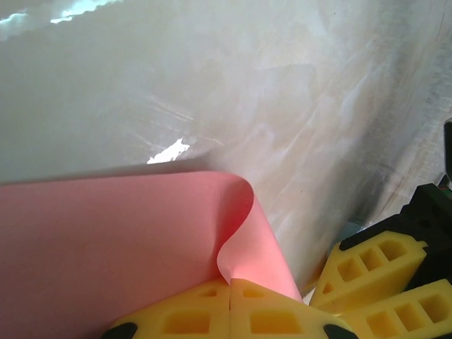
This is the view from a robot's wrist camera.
Operator: need to line up on the pink sheet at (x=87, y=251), how much each way
Robot: I'd say 2.6 centimeters to the left and 3.8 centimeters up.
